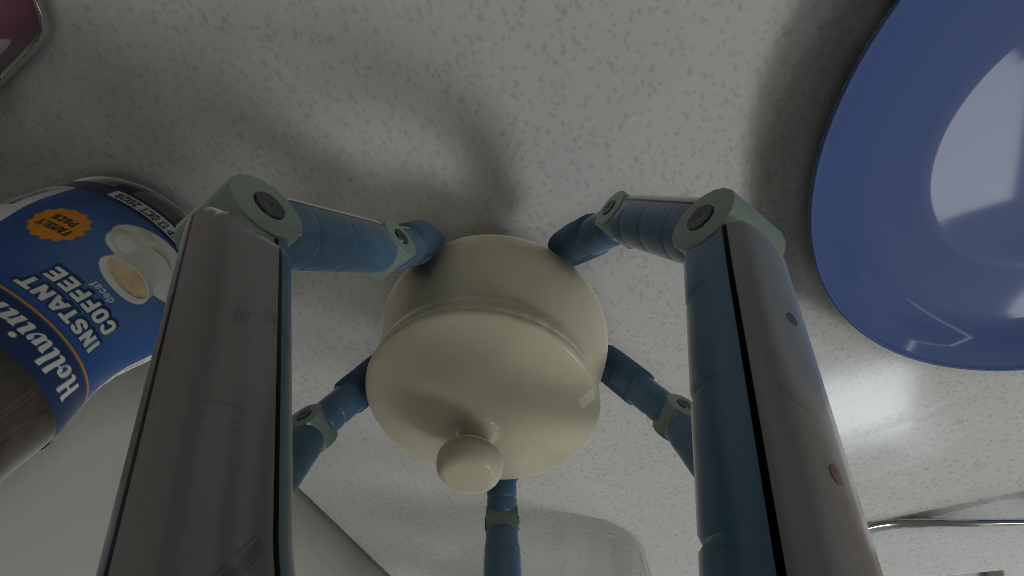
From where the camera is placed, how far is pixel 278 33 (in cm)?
15.8

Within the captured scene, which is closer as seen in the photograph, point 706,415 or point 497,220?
point 706,415

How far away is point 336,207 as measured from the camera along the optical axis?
0.632 feet

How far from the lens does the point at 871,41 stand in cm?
12.8

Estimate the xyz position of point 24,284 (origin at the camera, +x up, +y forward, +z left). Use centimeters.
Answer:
(0.1, 13.9, 16.1)

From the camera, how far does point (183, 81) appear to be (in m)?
0.17

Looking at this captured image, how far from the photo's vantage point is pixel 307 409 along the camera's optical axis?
14.8 centimetres

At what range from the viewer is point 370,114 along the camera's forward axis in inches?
6.71

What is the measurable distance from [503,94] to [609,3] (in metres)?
0.05

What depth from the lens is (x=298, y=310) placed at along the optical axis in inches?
8.86

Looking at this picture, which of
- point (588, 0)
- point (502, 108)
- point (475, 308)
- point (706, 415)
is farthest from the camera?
point (502, 108)

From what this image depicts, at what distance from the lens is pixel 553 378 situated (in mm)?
125

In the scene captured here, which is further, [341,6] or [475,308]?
[341,6]

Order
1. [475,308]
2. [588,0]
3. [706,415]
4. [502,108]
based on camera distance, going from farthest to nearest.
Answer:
[502,108], [588,0], [475,308], [706,415]

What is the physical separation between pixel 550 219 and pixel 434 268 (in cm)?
6.8

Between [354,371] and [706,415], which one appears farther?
[354,371]

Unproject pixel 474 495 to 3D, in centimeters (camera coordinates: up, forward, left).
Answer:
(-14.6, 29.7, 2.6)

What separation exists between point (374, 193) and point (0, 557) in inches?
8.50

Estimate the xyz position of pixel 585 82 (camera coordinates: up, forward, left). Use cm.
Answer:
(7.7, 15.8, -2.8)

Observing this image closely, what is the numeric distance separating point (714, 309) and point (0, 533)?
0.944 ft

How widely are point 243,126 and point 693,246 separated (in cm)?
18.8

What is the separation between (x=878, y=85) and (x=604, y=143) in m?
0.09

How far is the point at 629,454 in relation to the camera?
26.2cm
